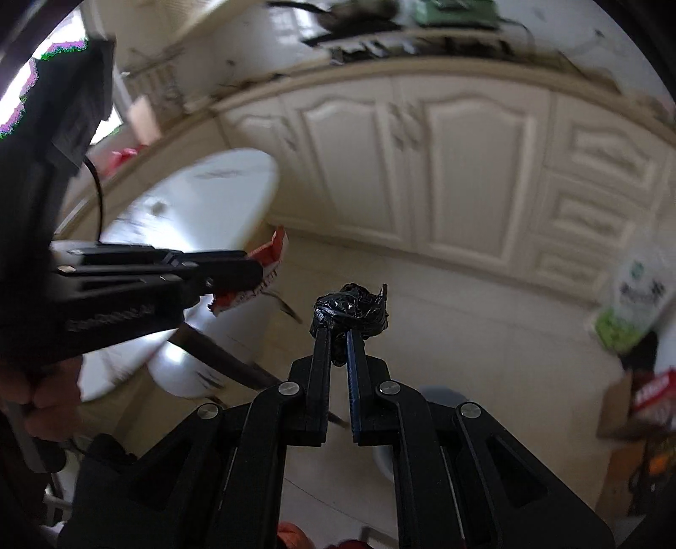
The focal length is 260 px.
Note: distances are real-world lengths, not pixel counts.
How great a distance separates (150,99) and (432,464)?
135.5 cm

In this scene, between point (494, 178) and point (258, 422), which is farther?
point (494, 178)

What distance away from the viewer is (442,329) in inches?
33.56

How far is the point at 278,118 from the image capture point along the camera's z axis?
809mm

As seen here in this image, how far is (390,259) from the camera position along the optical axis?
3.692 ft

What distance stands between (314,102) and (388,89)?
9.83 inches

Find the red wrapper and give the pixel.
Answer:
(266, 264)

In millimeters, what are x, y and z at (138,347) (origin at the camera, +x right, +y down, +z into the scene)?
(-178, 68, 181)

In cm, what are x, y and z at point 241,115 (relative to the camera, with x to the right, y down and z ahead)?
(-37.4, -62.9, 86.4)

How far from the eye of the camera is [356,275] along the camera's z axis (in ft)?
3.614

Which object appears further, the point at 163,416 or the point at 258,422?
the point at 163,416

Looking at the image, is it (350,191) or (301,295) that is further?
(301,295)

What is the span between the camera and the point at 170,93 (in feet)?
3.553

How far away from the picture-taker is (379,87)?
56.5 centimetres

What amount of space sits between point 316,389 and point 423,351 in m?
0.828

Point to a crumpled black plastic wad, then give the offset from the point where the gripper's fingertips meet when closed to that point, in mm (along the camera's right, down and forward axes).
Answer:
[351, 313], offset (7, -16, 4)

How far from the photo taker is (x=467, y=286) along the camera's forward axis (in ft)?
3.073

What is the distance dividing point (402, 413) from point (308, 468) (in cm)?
80.3

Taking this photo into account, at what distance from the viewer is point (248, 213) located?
270mm
